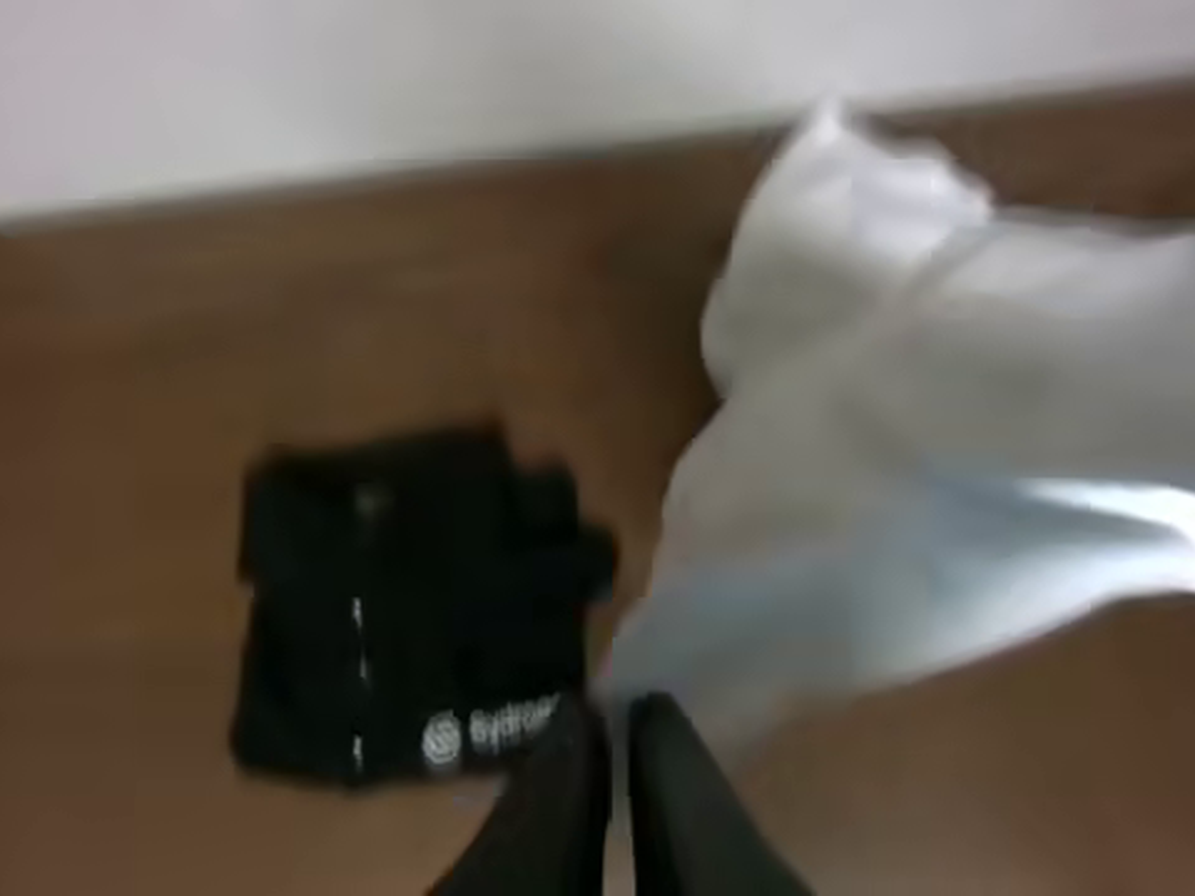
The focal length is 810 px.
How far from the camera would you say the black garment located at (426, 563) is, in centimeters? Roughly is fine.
50cm.
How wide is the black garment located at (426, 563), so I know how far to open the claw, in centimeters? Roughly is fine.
22cm.
